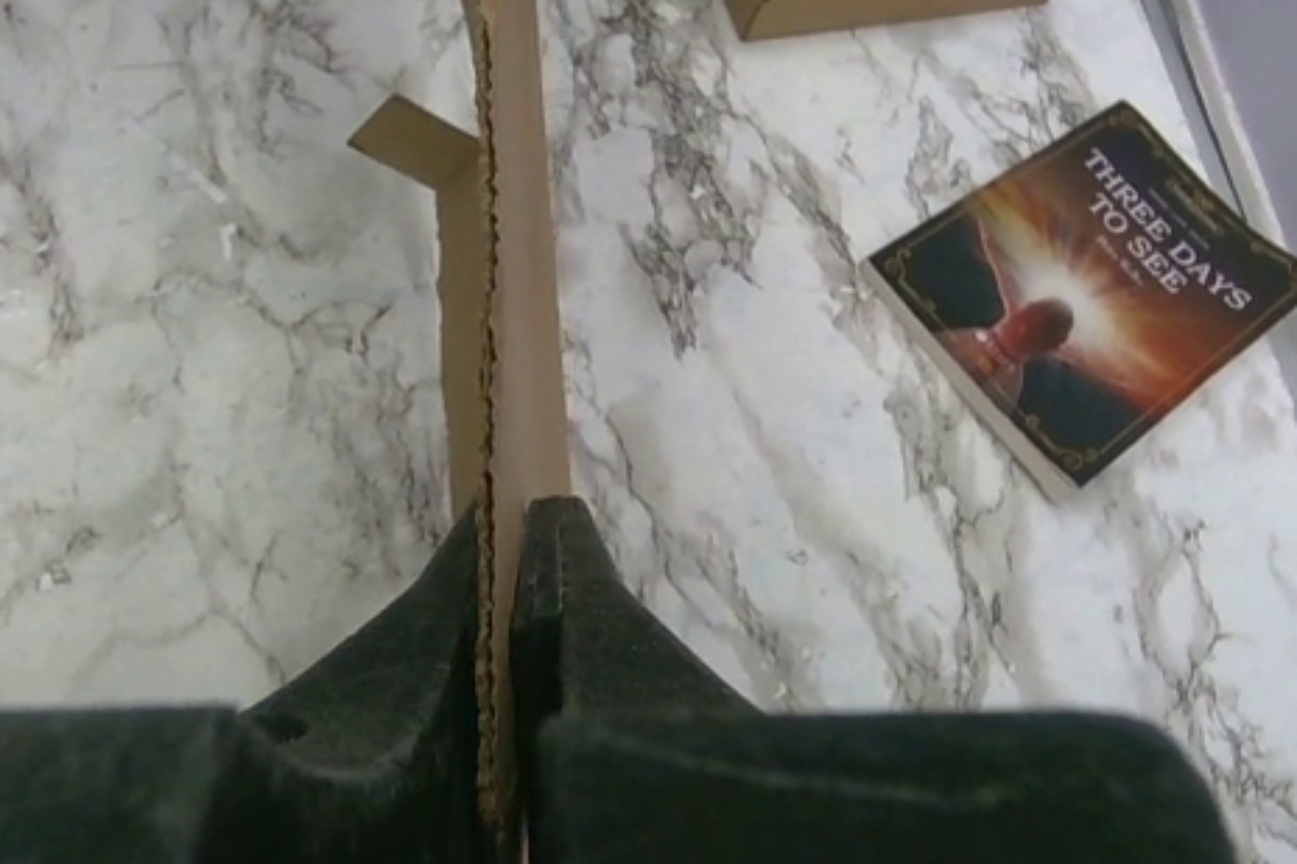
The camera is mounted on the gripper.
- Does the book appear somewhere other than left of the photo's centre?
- Yes.
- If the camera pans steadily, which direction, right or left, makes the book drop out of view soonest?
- Left.
